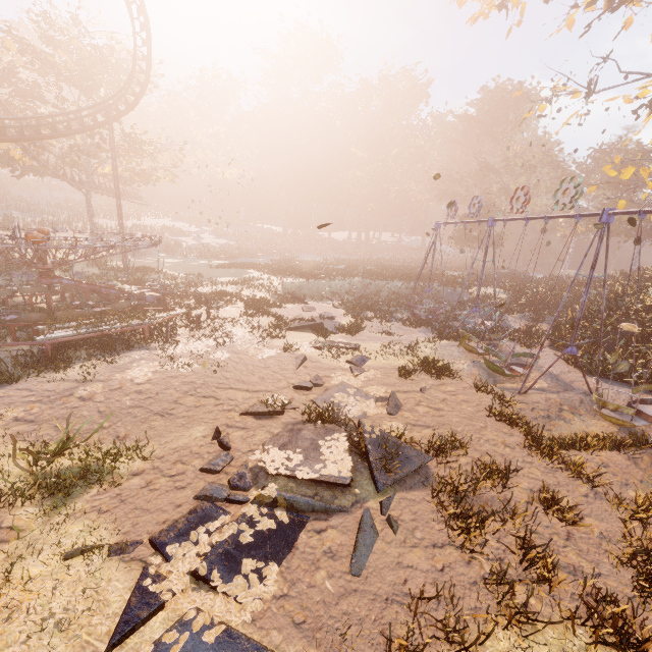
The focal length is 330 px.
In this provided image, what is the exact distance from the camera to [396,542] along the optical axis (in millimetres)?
5566

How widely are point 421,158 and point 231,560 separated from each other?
240ft

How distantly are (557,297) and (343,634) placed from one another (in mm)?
28068

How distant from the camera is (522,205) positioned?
13656 mm

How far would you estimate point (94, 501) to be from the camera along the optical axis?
19.7ft

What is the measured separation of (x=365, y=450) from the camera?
24.7 feet

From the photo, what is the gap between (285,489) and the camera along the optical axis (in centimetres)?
657

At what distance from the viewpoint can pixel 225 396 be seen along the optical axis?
9891mm

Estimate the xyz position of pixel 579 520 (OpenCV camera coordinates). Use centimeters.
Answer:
(464, 356, 598)

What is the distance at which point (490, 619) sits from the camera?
4.50 m

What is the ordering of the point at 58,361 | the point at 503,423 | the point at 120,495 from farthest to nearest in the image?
the point at 58,361
the point at 503,423
the point at 120,495

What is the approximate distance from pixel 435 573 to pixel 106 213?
210ft

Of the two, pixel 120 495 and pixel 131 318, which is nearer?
pixel 120 495

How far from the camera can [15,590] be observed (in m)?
4.28

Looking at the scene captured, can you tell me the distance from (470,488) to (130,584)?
625 centimetres

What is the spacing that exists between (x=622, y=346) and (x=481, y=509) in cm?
1388

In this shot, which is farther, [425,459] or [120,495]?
[425,459]

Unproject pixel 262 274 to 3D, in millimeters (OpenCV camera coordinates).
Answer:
(-6113, -4939, 31297)

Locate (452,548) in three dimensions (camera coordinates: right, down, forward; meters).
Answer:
(2.15, 3.77, 5.52)

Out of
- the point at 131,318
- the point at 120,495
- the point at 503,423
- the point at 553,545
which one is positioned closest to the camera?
the point at 553,545

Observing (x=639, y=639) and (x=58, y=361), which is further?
(x=58, y=361)

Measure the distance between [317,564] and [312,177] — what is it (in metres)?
69.3

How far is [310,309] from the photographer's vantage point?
22047mm
